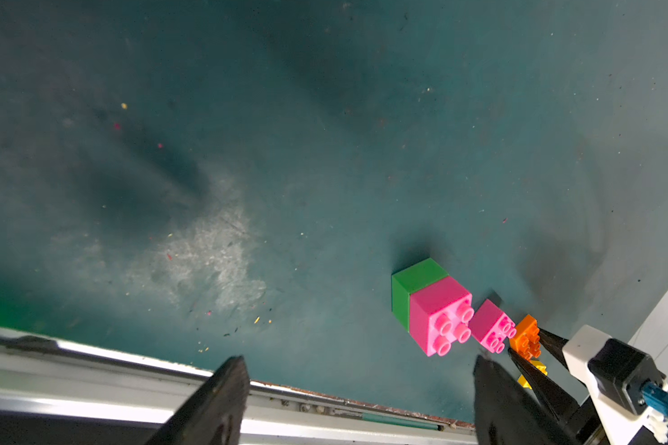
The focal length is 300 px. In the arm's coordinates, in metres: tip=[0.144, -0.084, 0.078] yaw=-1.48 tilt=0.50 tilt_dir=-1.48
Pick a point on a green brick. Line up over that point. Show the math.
Green brick: pixel (417, 277)
Going straight down, the gripper lands at: (293, 250)
Error right in the image ≈ 0.073 m
Error up in the image ≈ -0.037 m
Image right, in the arm's axes = (cos(yaw), sin(yaw)) = (cos(-1.48), sin(-1.48)) = (0.091, -0.996)
Image up, in the arm's axes = (-sin(yaw), cos(yaw)) = (0.996, 0.091)
Move = error right * image right + error up * image up = 0.073 * (0.091, -0.996) + (-0.037) * (0.996, 0.091) = (-0.030, -0.076) m
Target = tip + move = (0.144, -0.084) + (-0.030, -0.076) = (0.114, -0.160) m
Distance to move = sqrt((-0.030)^2 + (-0.076)^2) = 0.082 m
Lined up already (within 0.02 m)? 0.082 >= 0.02, so no
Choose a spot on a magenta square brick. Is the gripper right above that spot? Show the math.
Magenta square brick: pixel (441, 310)
Going straight down, the gripper lands at: (293, 250)
Error right in the image ≈ 0.068 m
Error up in the image ≈ -0.037 m
Image right, in the arm's axes = (cos(yaw), sin(yaw)) = (cos(-1.48), sin(-1.48)) = (0.091, -0.996)
Image up, in the arm's axes = (-sin(yaw), cos(yaw)) = (0.996, 0.091)
Move = error right * image right + error up * image up = 0.068 * (0.091, -0.996) + (-0.037) * (0.996, 0.091) = (-0.031, -0.071) m
Target = tip + move = (0.144, -0.084) + (-0.031, -0.071) = (0.113, -0.155) m
Distance to move = sqrt((-0.031)^2 + (-0.071)^2) = 0.077 m
Lined up (within 0.02 m)? 0.077 >= 0.02, so no
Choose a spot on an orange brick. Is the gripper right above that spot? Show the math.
Orange brick: pixel (525, 342)
Going straight down, the gripper lands at: (293, 250)
Error right in the image ≈ 0.225 m
Error up in the image ≈ -0.177 m
Image right, in the arm's axes = (cos(yaw), sin(yaw)) = (cos(-1.48), sin(-1.48)) = (0.091, -0.996)
Image up, in the arm's axes = (-sin(yaw), cos(yaw)) = (0.996, 0.091)
Move = error right * image right + error up * image up = 0.225 * (0.091, -0.996) + (-0.177) * (0.996, 0.091) = (-0.156, -0.240) m
Target = tip + move = (0.144, -0.084) + (-0.156, -0.240) = (-0.012, -0.324) m
Distance to move = sqrt((-0.156)^2 + (-0.240)^2) = 0.286 m
Lined up (within 0.02 m)? 0.286 >= 0.02, so no
